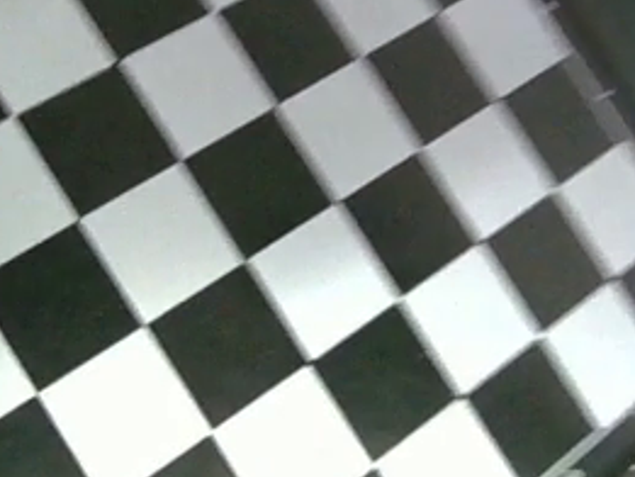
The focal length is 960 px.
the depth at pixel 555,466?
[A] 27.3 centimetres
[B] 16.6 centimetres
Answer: [A]
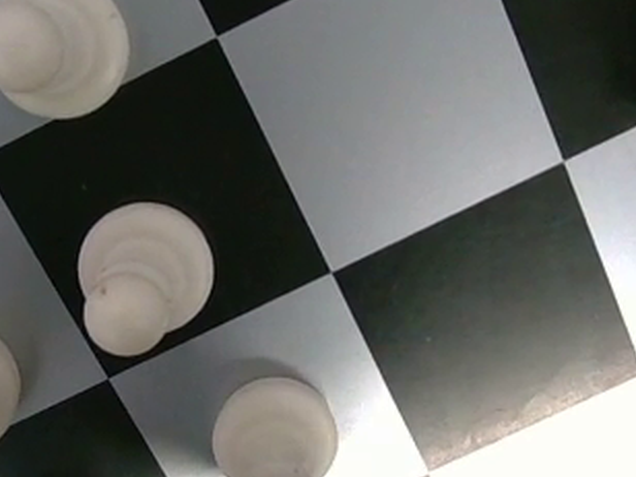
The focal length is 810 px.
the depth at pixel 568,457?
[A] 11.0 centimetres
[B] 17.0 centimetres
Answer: [A]
